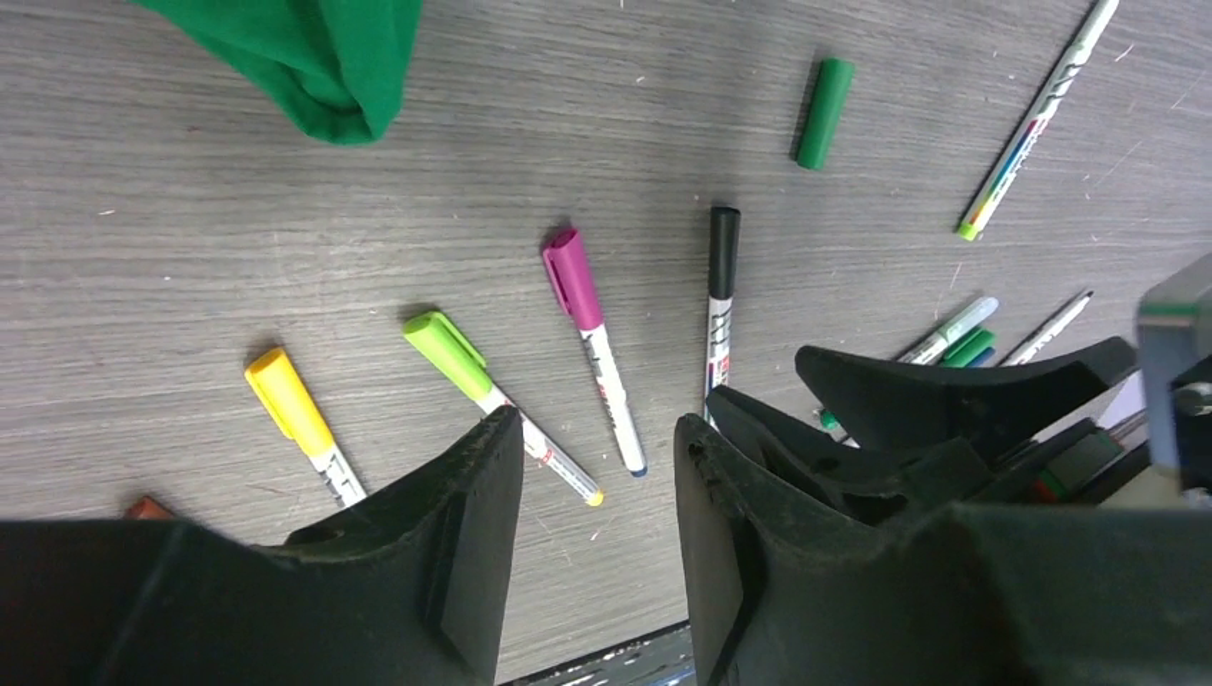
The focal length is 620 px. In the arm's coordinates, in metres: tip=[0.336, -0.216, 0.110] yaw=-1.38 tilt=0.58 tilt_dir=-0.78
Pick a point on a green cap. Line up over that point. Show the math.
Green cap: pixel (430, 332)
Spot straight below the gripper: (474, 275)
Gap right in the image ≈ -0.020 m
Gap up in the image ≈ -0.013 m
Image right, in the arm's axes = (cos(yaw), sin(yaw)) = (cos(-1.38), sin(-1.38)) = (0.190, -0.982)
Image up, in the arm's axes = (-sin(yaw), cos(yaw)) = (0.982, 0.190)
Move = gap right × image right + gap up × image up = -0.020 × (0.190, -0.982) + (-0.013) × (0.982, 0.190) = (-0.017, 0.017) m
Goal = tip + move = (0.336, -0.216) + (-0.017, 0.017) = (0.319, -0.199) m
Length of the move = √((-0.017)² + 0.017²) = 0.024 m
Lined up before moving (within 0.02 m)? 0.024 ≥ 0.02, so no
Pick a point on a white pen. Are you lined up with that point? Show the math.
White pen: pixel (1058, 317)
Spot straight below the gripper: (474, 275)
Gap right in the image ≈ 0.421 m
Gap up in the image ≈ -0.122 m
Image right, in the arm's axes = (cos(yaw), sin(yaw)) = (cos(-1.38), sin(-1.38)) = (0.190, -0.982)
Image up, in the arm's axes = (-sin(yaw), cos(yaw)) = (0.982, 0.190)
Move = gap right × image right + gap up × image up = 0.421 × (0.190, -0.982) + (-0.122) × (0.982, 0.190) = (-0.040, -0.437) m
Goal = tip + move = (0.336, -0.216) + (-0.040, -0.437) = (0.296, -0.653) m
Length of the move = √((-0.040)² + (-0.437)²) = 0.439 m
Lined up (within 0.02 m)? 0.439 ≥ 0.02, so no
